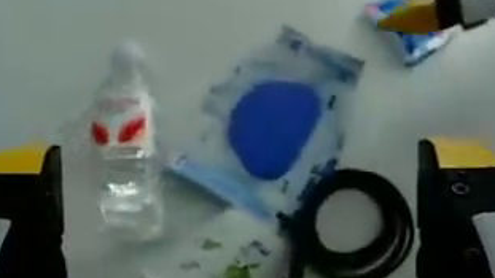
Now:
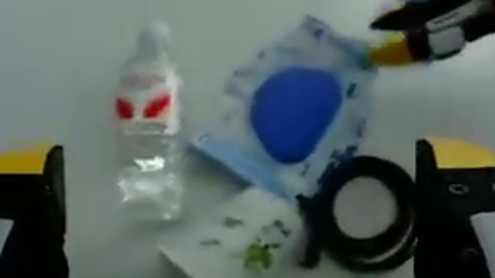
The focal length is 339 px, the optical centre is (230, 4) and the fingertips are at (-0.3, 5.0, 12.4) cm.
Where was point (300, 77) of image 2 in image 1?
[277, 90]
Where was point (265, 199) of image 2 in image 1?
[244, 219]
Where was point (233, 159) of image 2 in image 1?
[211, 180]
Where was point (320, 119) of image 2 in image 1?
[299, 134]
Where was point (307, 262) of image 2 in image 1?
out of view
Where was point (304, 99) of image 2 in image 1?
[283, 113]
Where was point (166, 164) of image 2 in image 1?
[143, 188]
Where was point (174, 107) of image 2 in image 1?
[149, 129]
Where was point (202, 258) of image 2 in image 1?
out of view
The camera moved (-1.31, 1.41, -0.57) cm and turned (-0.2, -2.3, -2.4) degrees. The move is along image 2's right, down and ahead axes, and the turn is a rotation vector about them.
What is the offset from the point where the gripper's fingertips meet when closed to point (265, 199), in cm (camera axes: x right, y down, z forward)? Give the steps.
In image 1: (244, 219)
Lens distortion: too large to triangulate
Estimated depth ≈ 19.8 cm
Right of the camera ≈ 2.3 cm
Down from the camera ≈ 13.0 cm
From the fingertips = (right, down, depth) − fingertips = (2.3, 13.0, 19.8) − (-0.3, 5.0, 12.4) = (2.6, 8.0, 7.4) cm
Between the fingers? no
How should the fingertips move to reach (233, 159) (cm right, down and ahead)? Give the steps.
In image 1: (211, 180)
Lens distortion: too large to triangulate
Estimated depth ≈ 24.8 cm
Right of the camera ≈ 0.2 cm
Down from the camera ≈ 12.3 cm
From the fingertips = (right, down, depth) − fingertips = (0.2, 12.3, 24.8) − (-0.3, 5.0, 12.4) = (0.5, 7.3, 12.4) cm
Between the fingers? no
